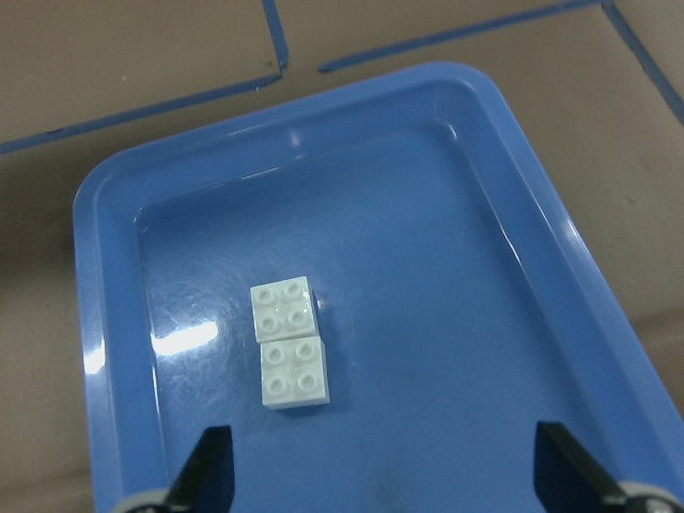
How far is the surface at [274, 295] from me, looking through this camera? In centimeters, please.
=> 26.9cm
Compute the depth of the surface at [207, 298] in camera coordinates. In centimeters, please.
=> 29.4cm
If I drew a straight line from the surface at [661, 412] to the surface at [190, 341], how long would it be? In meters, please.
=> 0.238m
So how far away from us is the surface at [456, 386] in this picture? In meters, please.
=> 0.260m
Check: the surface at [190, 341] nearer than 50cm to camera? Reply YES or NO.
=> YES
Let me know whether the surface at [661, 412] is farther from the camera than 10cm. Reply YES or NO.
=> YES
